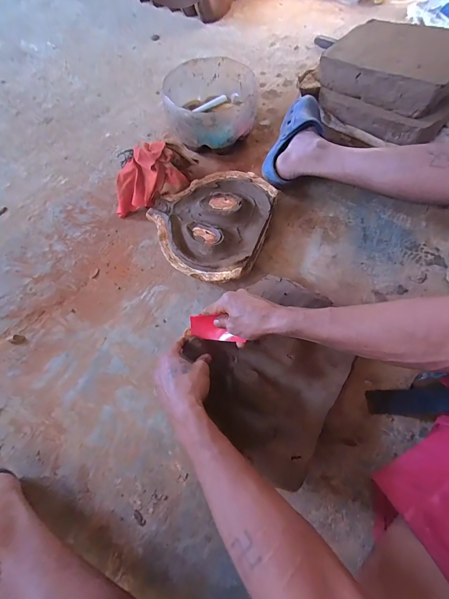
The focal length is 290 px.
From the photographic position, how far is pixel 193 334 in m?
0.504

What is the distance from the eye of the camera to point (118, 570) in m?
0.406

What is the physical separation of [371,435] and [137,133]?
92.0 centimetres

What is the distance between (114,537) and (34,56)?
4.716 ft

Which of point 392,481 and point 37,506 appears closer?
point 392,481

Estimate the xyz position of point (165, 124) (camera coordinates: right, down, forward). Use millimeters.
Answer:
(-172, -504, 828)

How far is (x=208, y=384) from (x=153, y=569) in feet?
0.917

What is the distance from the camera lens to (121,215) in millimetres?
685

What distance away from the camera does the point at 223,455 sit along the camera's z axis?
309mm

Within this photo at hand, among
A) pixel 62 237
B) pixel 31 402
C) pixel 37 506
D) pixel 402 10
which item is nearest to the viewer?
pixel 37 506

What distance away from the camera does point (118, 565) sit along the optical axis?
409mm

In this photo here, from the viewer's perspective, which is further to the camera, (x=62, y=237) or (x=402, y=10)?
(x=402, y=10)

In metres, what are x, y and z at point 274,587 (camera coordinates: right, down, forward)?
(0.040, 0.230, 0.229)

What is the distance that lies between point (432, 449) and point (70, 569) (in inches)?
18.85

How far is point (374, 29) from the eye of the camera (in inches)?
28.80

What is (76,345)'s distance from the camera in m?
0.561

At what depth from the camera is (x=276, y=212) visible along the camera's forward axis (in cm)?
66.7

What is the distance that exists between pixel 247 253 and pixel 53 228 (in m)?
0.474

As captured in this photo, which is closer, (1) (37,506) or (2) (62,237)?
(1) (37,506)

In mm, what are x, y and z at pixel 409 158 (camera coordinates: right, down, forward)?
(339, -259, 525)

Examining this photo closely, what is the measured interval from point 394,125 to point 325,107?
194 mm

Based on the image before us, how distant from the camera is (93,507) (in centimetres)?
44.3

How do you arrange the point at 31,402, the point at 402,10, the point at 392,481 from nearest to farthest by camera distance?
1. the point at 392,481
2. the point at 31,402
3. the point at 402,10
